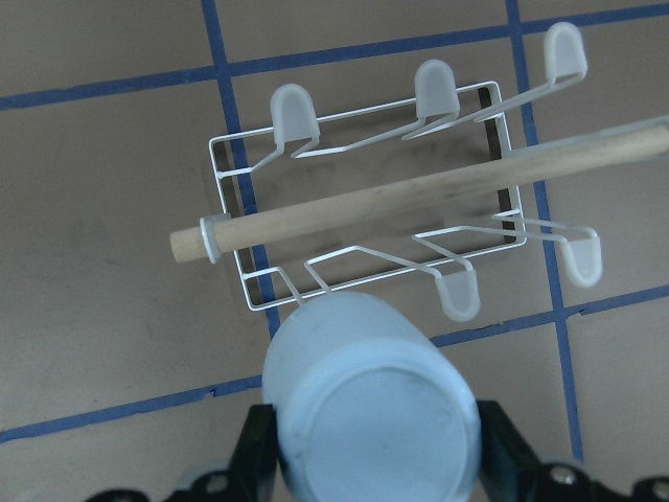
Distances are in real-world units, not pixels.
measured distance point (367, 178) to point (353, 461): 27.1 cm.
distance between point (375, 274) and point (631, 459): 29.3 cm.
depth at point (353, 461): 14.2 cm.
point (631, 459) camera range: 43.6 cm.
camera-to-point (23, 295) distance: 35.7 cm.
